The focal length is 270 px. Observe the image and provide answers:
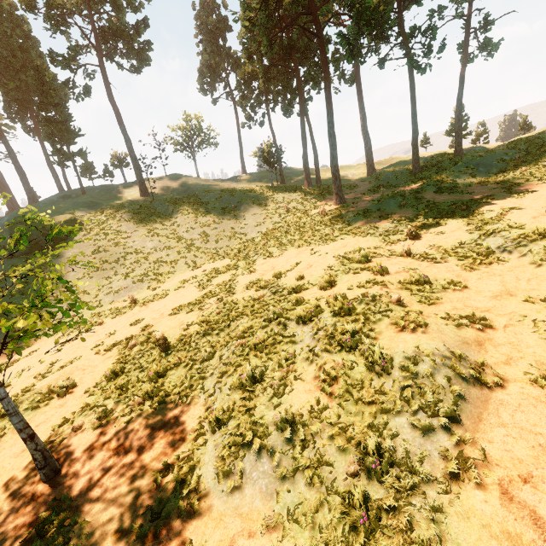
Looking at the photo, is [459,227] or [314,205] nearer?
[459,227]

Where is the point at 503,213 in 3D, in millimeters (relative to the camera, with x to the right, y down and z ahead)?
(10844, -2786, 12828)

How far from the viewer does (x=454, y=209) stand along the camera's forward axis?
16234mm

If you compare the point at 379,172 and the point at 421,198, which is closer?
the point at 421,198

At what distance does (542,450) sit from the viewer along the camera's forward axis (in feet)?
13.9

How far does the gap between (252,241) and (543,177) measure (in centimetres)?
2096

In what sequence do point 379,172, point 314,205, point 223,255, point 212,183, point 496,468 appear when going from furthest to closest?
point 212,183
point 379,172
point 314,205
point 223,255
point 496,468

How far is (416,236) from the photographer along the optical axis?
46.6ft

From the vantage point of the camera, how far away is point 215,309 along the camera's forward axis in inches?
517

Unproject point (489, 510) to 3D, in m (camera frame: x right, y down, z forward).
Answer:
(2.97, 3.26, 3.74)

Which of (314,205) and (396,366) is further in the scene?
(314,205)

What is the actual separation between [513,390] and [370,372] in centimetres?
259

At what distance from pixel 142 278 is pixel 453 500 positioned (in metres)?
22.0

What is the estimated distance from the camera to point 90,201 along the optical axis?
34469mm

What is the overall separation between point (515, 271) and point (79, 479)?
14312 millimetres

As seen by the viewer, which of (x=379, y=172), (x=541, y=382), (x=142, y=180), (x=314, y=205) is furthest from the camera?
(x=142, y=180)

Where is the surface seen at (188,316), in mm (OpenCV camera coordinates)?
(-4093, 2140, 13297)

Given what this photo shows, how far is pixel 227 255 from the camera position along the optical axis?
2317 cm

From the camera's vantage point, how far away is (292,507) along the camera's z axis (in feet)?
15.7

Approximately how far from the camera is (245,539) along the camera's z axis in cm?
462

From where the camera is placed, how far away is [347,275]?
1124 centimetres

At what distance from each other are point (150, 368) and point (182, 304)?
513 cm

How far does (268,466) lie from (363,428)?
6.62 feet
